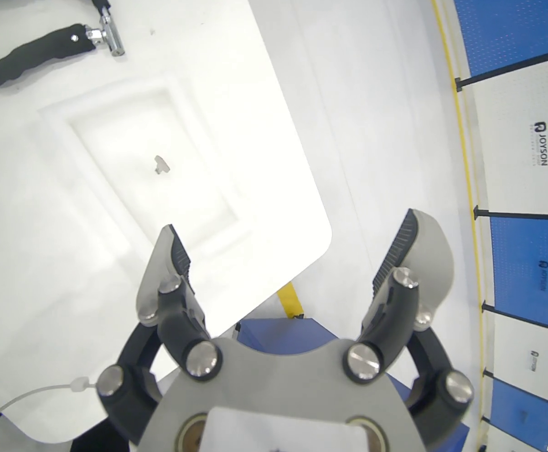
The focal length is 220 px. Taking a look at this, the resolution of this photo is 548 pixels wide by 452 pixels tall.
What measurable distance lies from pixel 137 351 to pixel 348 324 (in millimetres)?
1831

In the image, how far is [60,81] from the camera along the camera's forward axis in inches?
9.56

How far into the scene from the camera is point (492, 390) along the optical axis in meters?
2.913

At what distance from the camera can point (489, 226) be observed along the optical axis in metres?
2.462

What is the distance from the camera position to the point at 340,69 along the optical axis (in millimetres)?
1354

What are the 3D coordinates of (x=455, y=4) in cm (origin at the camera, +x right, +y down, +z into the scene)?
(178.8, -216.4, 176.4)

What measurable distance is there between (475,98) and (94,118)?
125.83 inches

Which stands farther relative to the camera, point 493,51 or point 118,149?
point 493,51

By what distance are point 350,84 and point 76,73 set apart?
1.603m

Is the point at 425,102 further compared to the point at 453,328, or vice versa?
the point at 453,328

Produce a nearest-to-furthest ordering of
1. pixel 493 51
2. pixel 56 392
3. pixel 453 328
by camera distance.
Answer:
pixel 56 392
pixel 493 51
pixel 453 328

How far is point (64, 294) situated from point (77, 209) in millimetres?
111

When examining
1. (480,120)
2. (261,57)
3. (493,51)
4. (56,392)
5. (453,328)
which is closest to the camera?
(56,392)

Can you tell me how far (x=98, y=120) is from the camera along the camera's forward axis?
26.8 cm

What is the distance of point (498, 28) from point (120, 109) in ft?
10.114

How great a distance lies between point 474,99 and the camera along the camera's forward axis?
81.14 inches

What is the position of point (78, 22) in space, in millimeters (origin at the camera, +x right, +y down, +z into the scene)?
(-261, -269, 241)

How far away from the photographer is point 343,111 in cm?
140.4

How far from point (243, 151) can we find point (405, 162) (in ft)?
6.140

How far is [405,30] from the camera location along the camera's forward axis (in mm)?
1638

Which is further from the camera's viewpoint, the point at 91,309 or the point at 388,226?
the point at 388,226

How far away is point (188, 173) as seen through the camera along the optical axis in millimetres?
334

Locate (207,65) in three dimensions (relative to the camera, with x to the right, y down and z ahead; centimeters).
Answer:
(-10.8, -26.1, 33.0)
